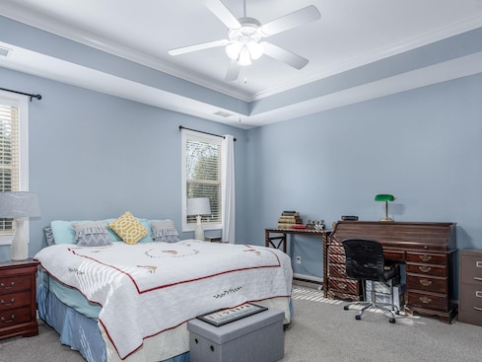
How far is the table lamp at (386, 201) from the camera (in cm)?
410.2
